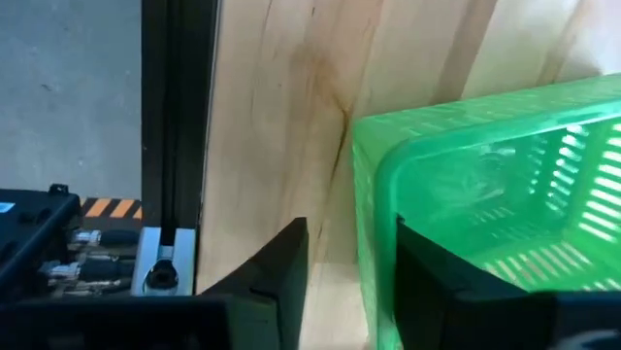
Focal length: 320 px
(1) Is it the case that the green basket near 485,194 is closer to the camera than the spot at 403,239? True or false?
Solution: False
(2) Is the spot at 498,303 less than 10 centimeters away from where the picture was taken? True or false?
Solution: True
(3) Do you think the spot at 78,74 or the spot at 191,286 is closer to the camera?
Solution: The spot at 191,286
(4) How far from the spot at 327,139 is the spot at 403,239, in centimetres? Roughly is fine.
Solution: 5 centimeters
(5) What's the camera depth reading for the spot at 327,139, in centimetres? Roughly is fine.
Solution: 12 centimeters
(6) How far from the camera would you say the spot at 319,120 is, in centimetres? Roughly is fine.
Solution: 12 centimeters
